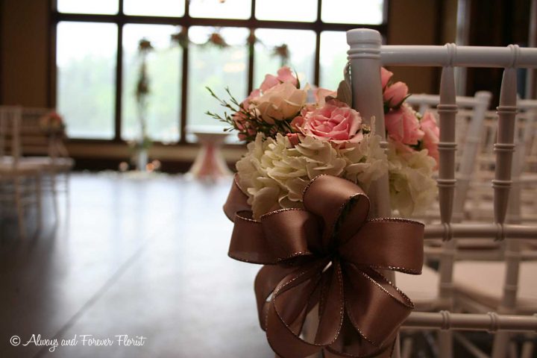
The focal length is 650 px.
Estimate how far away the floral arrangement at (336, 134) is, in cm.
88.2
